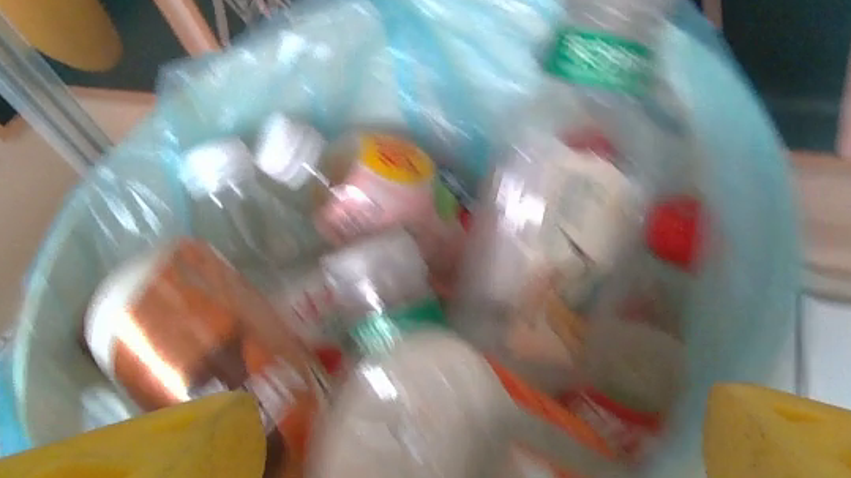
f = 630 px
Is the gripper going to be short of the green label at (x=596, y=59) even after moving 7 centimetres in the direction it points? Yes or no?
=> Yes.
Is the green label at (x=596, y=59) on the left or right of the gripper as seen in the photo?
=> Right.
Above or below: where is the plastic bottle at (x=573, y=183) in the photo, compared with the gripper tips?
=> Above.
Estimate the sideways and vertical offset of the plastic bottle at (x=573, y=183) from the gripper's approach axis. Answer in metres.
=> Right 0.03 metres, down 0.02 metres.
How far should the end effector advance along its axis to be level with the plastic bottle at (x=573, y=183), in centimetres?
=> 13 centimetres.
